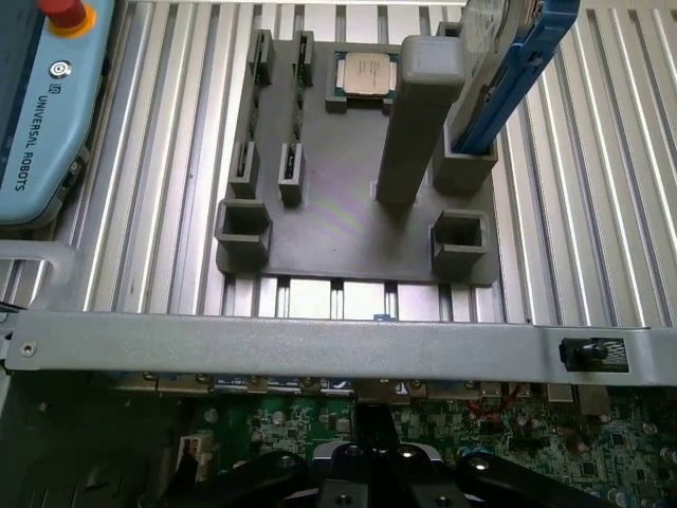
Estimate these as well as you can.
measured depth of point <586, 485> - 244 mm
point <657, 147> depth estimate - 349 mm
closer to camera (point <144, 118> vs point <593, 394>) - point <593, 394>
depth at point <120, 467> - 186 mm
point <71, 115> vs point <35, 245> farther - point <71, 115>
